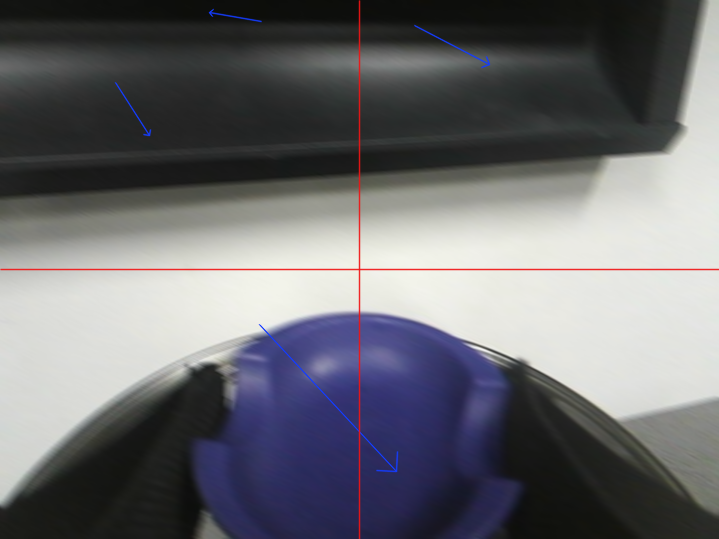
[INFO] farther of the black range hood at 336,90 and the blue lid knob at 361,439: the black range hood
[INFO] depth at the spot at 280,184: 424 mm
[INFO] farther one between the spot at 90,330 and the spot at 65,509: the spot at 90,330
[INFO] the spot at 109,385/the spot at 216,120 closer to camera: the spot at 216,120
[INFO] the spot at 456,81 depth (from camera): 404 mm
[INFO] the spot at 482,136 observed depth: 392 mm
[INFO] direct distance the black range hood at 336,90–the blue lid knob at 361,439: 305 mm
